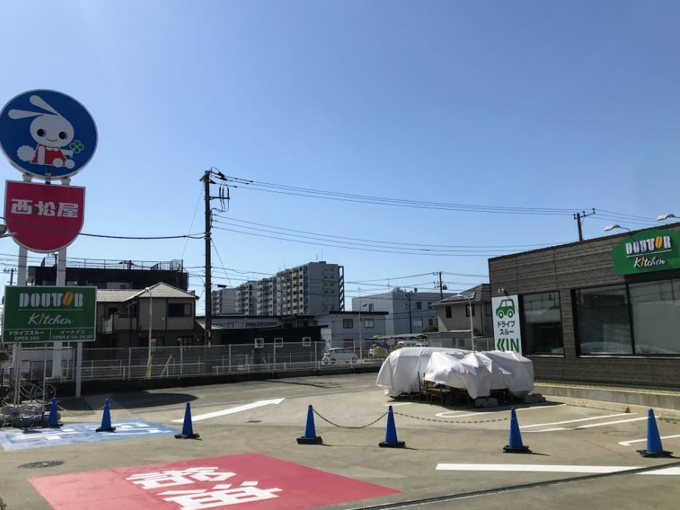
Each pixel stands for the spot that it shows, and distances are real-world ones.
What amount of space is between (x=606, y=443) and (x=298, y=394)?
15250 mm

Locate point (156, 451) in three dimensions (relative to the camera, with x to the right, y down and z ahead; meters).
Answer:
(-3.91, 4.18, 11.90)

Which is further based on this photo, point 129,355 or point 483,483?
point 129,355

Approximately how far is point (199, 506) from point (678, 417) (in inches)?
511

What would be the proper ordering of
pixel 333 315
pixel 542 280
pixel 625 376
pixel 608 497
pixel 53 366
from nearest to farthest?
pixel 608 497 < pixel 625 376 < pixel 542 280 < pixel 53 366 < pixel 333 315

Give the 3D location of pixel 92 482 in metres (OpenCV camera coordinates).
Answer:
(-3.92, 3.60, 8.87)

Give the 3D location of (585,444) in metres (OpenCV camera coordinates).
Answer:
(5.04, 3.90, 11.51)

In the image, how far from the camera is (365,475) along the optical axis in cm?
916

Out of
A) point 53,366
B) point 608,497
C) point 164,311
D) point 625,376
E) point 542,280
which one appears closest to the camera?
point 608,497

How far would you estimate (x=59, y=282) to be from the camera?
26.1m

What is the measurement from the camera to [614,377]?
1848 cm

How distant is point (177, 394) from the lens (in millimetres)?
25729

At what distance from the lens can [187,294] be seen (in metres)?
48.8

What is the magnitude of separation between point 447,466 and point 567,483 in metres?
2.10

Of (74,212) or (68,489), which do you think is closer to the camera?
(68,489)

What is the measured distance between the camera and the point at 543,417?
15.9 m

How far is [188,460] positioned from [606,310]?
14794 millimetres

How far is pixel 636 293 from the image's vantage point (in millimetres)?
18131

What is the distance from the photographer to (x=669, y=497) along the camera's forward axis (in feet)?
23.7

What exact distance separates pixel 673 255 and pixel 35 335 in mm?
22286

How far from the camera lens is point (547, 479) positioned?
843 cm

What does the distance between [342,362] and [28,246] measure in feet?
69.0

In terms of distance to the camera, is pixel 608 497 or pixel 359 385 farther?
pixel 359 385
